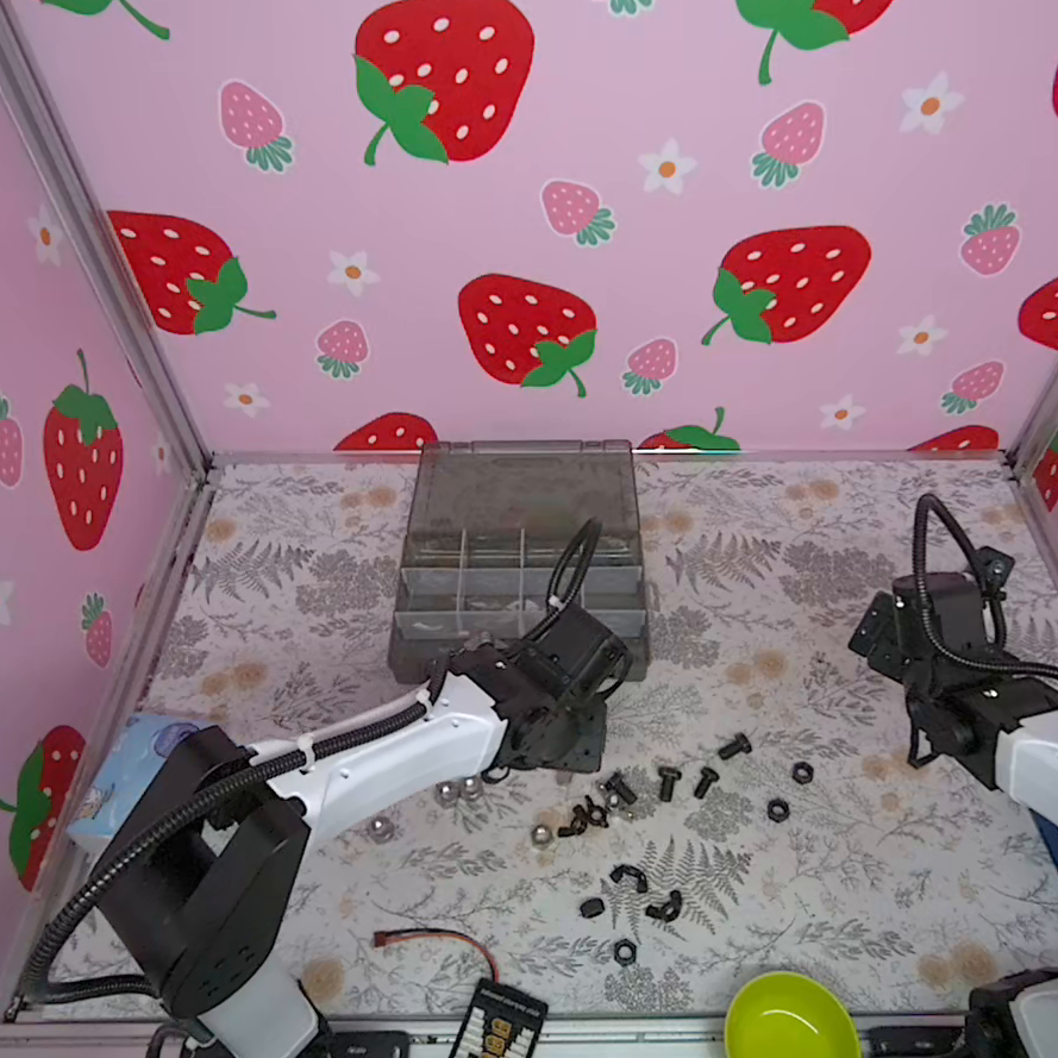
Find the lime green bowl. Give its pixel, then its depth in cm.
(793, 1047), 76.6 cm
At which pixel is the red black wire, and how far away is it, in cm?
(379, 938), 83.0 cm
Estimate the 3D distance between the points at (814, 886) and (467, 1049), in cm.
36.3
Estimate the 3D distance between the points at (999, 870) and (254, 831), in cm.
75.2
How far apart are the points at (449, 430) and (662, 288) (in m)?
0.365
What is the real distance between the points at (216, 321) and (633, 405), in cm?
55.4
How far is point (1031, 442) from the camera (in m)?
1.233
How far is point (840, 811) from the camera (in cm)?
90.8
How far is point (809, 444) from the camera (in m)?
1.271
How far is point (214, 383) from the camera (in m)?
1.167
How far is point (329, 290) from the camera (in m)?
1.063
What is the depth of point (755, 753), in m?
0.951
